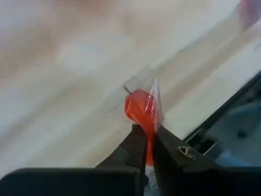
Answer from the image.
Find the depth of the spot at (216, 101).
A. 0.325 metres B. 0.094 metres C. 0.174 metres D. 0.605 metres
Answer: A. 0.325 metres
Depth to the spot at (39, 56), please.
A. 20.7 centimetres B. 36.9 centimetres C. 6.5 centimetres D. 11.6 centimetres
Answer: A. 20.7 centimetres
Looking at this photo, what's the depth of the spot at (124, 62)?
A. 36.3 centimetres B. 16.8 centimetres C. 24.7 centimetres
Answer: C. 24.7 centimetres
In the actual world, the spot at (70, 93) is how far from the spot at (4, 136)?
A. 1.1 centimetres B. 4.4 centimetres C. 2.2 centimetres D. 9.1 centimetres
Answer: D. 9.1 centimetres
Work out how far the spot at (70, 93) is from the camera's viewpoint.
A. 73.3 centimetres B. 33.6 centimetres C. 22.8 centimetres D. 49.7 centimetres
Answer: C. 22.8 centimetres
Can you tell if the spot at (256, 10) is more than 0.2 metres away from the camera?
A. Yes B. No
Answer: A. Yes
